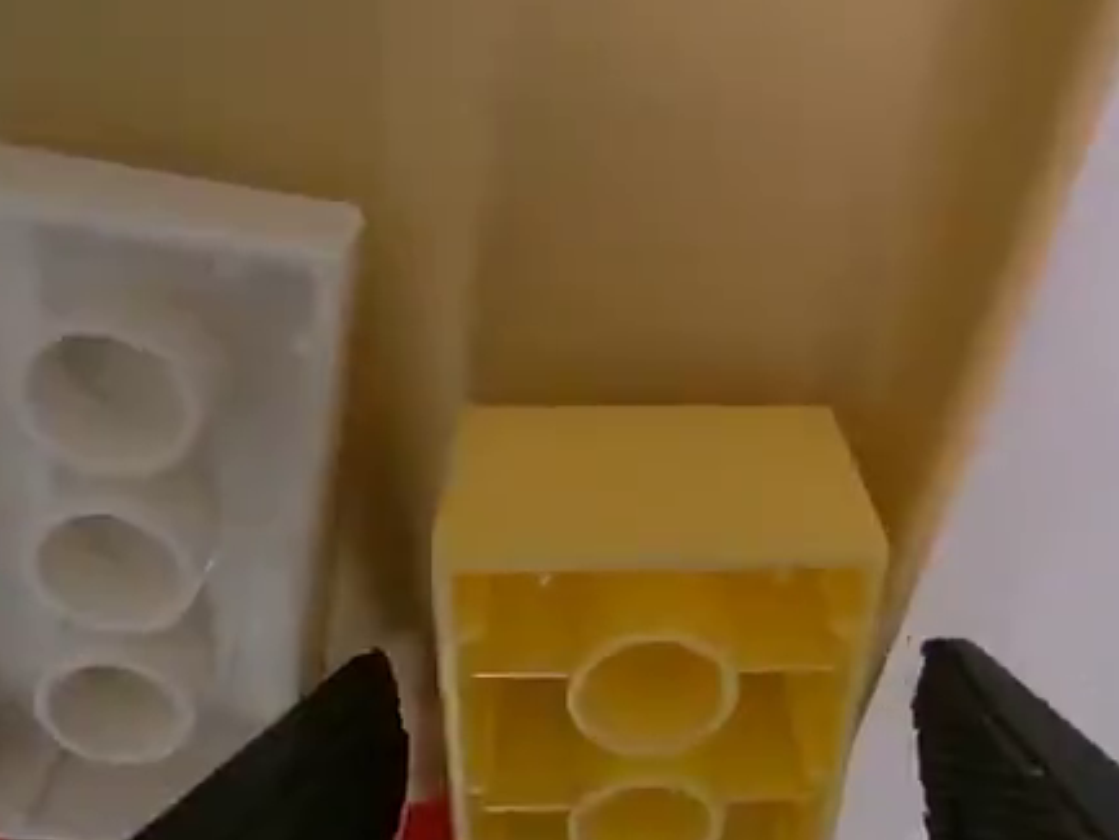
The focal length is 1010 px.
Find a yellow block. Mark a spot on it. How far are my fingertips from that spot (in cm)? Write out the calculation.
Where the fingertips would meet: at (665, 701), depth ≈ 9.5 cm
Yellow block: at (662, 487), depth ≈ 7.6 cm
Forward = object depth - fingertip depth = 7.6 - 9.5 = -1.9 cm
Right of the fingertips ≈ 0.0 cm
Down from the fingertips ≈ -2.3 cm
Total distance = √(forward² + right² + down²) = √((-1.9)² + 0.0² + (-2.3)²) = 3.0 cm
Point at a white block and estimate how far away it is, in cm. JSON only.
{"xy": [115, 482], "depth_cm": 8.0}
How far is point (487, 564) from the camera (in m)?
0.07
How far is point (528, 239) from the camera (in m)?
0.08
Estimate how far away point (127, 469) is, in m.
0.08
